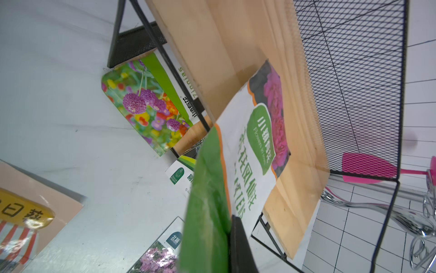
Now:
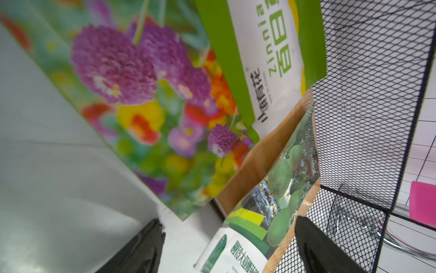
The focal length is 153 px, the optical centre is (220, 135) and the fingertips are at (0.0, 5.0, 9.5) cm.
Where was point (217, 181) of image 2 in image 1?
[173, 141]
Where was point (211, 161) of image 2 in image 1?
[169, 132]
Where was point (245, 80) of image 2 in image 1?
[180, 100]
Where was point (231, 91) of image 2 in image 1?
[175, 106]
